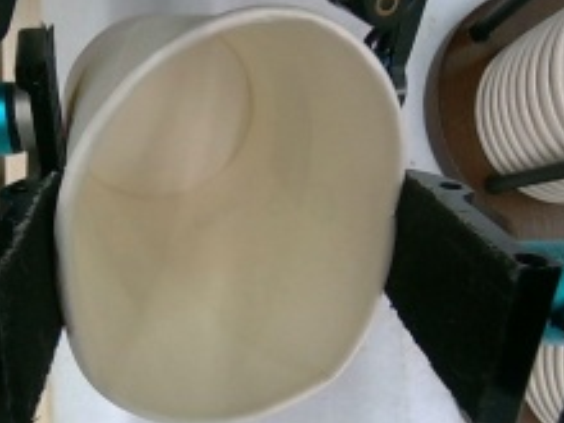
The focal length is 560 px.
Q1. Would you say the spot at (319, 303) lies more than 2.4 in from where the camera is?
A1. Yes

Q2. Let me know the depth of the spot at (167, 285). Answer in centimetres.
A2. It's 12.3 cm away.

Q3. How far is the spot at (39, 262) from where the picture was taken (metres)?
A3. About 0.080 m.

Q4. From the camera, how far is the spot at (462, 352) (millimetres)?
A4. The depth is 91 mm.

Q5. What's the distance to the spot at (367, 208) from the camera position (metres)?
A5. About 0.111 m from the camera.

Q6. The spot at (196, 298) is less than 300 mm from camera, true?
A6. Yes

